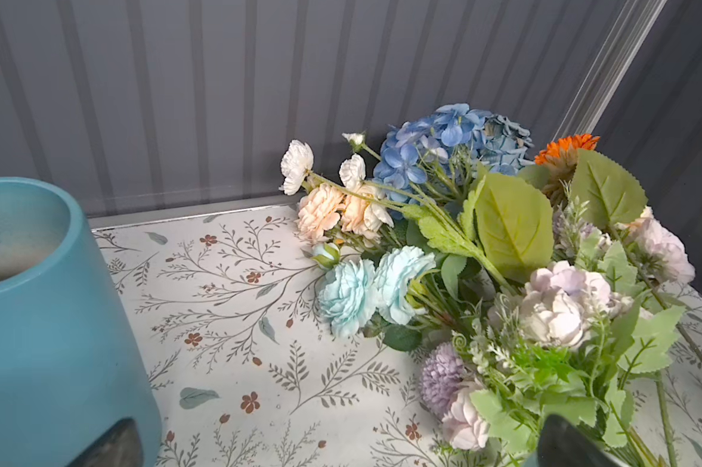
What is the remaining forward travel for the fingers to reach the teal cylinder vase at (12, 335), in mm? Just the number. 60
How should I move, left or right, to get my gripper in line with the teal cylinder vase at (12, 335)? left
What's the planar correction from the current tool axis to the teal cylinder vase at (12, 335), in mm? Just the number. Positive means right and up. (-126, -24)
